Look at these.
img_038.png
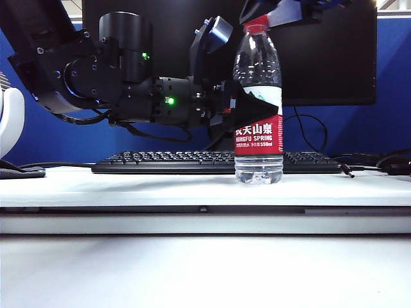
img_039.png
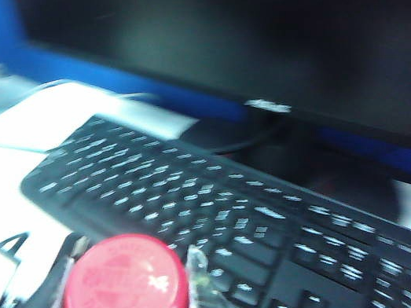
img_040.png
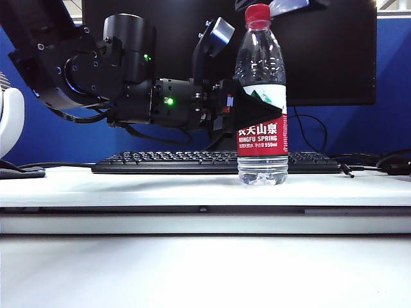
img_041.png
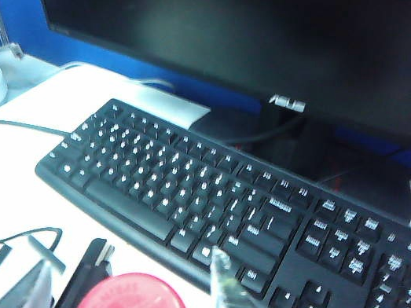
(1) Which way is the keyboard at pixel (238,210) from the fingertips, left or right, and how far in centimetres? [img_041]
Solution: Relative to the jaws, the side-to-side position of the keyboard at pixel (238,210) is 8.0cm to the right.
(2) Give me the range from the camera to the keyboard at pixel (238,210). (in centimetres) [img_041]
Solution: The estimated depth of the keyboard at pixel (238,210) from the camera is 36.0cm.
